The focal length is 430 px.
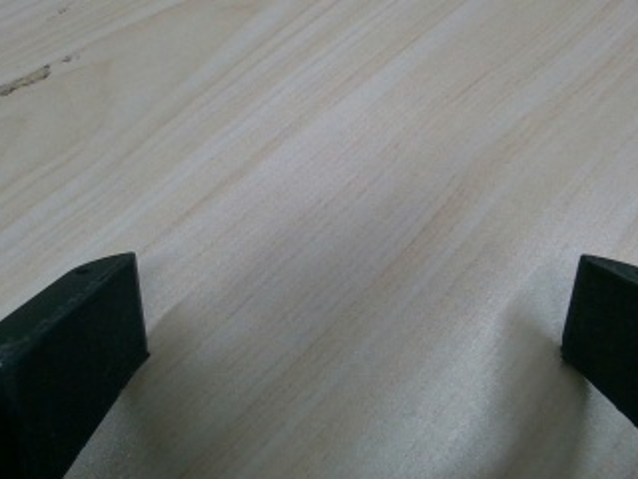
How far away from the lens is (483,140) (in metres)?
0.124

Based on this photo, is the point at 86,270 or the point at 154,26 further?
the point at 154,26

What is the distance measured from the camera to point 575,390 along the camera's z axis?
0.309ft

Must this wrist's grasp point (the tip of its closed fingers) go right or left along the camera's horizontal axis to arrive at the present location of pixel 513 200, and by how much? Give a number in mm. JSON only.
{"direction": "right", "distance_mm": 43}

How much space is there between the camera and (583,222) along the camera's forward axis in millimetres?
113

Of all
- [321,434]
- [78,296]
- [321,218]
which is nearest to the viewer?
[78,296]

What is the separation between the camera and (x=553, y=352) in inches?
3.84

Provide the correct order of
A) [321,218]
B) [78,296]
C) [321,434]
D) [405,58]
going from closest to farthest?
[78,296]
[321,434]
[321,218]
[405,58]

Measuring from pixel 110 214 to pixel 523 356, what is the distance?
107mm

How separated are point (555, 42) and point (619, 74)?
0.072 feet

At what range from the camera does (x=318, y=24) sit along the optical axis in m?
0.146

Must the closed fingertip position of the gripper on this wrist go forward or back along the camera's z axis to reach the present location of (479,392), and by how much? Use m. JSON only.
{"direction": "back", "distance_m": 0.020}

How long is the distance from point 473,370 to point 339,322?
3.1 centimetres

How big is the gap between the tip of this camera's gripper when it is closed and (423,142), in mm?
42

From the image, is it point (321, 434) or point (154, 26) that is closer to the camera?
point (321, 434)

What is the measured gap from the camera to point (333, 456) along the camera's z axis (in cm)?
8.8

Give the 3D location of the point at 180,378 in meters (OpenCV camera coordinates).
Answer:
(-0.030, 0.030, 0.094)

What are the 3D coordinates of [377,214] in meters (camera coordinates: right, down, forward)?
(0.015, -0.006, 0.113)

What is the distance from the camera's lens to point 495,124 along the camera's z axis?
0.127 metres

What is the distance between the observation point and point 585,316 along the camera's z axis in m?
0.080

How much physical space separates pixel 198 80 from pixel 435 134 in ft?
0.244

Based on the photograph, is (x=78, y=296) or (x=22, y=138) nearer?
(x=78, y=296)

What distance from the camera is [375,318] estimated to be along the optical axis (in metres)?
0.101

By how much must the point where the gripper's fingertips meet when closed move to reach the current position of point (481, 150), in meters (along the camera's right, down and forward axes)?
(0.037, -0.033, 0.009)

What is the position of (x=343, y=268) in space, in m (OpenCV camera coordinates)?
(0.006, 0.007, 0.106)

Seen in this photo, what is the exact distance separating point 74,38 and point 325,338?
129mm

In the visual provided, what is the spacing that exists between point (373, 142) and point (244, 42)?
0.190 ft
